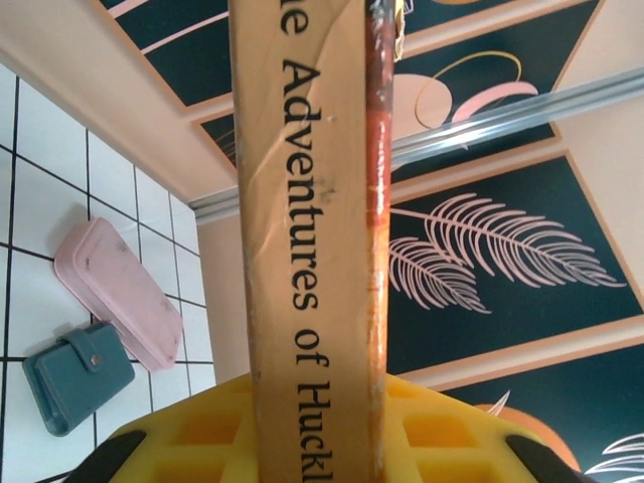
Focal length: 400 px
Please report how much more distance separates the camera from the spot at (429, 229) than from the spot at (246, 466). I need it in centimetres. Number only.
70.4
How far is the teal wallet @ (78, 375) to the pink pencil case @ (119, 294)? I need it in centimetres. Number only.
9.9
Order the pink pencil case @ (119, 294) and the teal wallet @ (78, 375) by distance to the camera: which is closest?
teal wallet
Quick one: the spot at (513, 108) nearer the lens than the spot at (142, 142)? Answer yes or no.
No.
What's the camera depth reading for the spot at (129, 343)? I need it in centimetres. Number only.
46.7
From the camera, how far is the spot at (252, 434)? I need it in centimetres. Number only.
6.4
What's the distance from my viewpoint to the spot at (84, 132)? I need it in centimetres. Number only.
50.7
Measure the straight-line distance from the spot at (142, 142) to the spot at (129, 343). I need it in centimetres. Number only.
31.9
